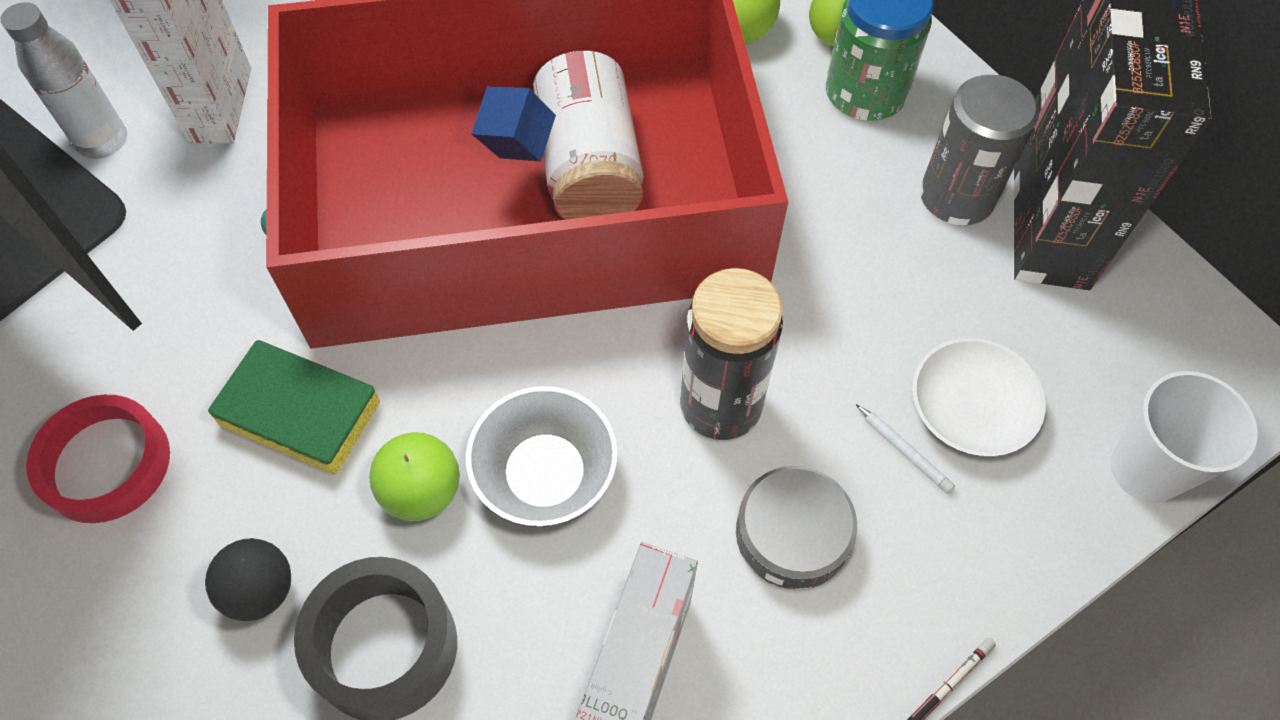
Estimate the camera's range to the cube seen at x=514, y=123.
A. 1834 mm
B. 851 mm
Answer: B
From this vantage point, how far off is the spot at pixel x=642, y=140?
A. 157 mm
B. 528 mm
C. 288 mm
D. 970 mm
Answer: D
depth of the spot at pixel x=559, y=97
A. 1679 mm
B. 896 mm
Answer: B
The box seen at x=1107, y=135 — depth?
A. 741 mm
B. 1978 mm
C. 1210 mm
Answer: A
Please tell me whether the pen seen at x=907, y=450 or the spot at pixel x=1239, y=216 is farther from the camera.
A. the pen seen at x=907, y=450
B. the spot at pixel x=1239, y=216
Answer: B
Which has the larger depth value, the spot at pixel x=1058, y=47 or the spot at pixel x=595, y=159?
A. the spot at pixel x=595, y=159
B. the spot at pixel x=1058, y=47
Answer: B
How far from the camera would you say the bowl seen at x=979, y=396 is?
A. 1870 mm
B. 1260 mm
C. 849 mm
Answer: C
